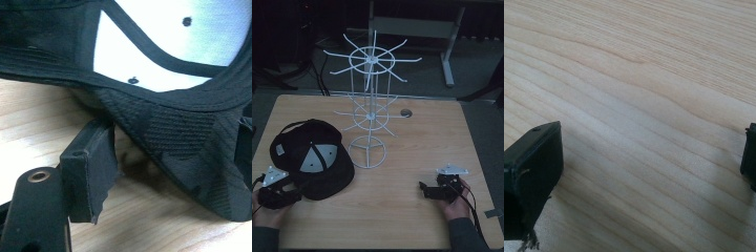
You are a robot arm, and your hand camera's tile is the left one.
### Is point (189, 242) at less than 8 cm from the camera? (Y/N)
N.

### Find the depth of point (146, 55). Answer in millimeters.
Approximately 199 mm.

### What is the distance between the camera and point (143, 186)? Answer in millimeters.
Approximately 139 mm.

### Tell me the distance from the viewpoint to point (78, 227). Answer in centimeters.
Approximately 12.6 cm.

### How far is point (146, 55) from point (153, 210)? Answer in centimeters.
Approximately 13.0 cm.

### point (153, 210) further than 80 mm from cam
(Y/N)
Y.

